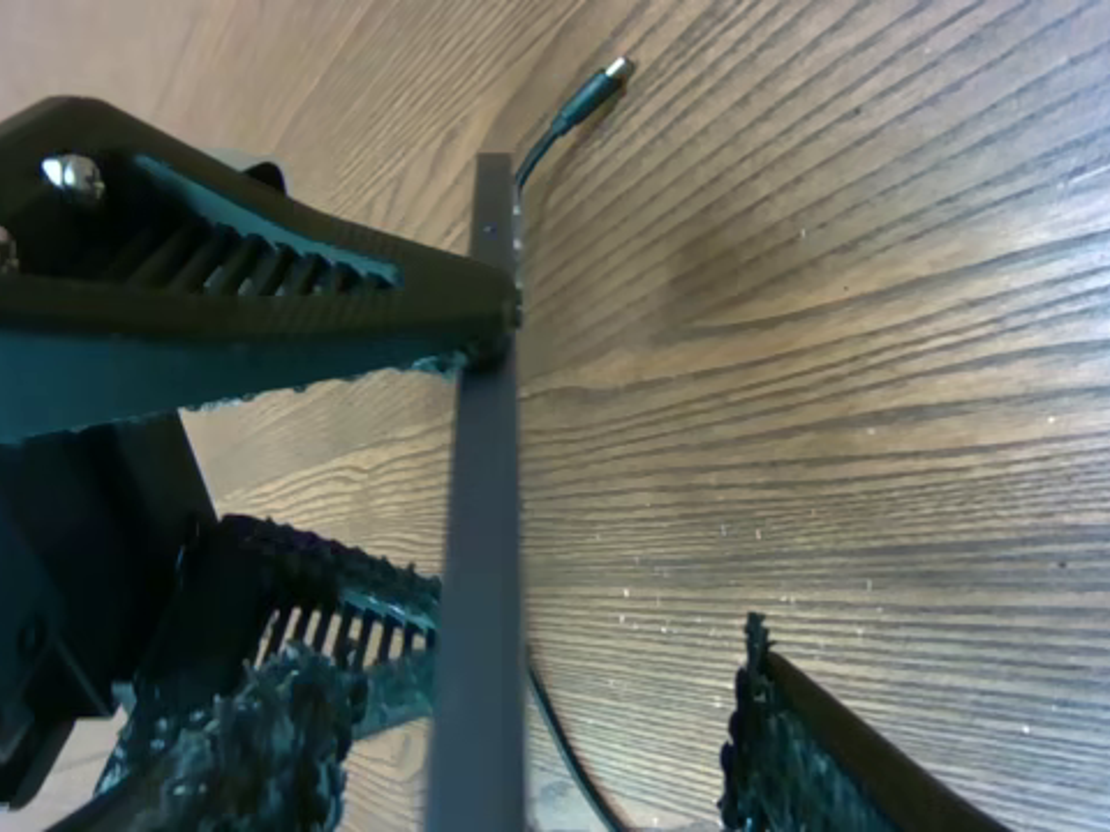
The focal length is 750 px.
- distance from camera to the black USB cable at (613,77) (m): 0.25
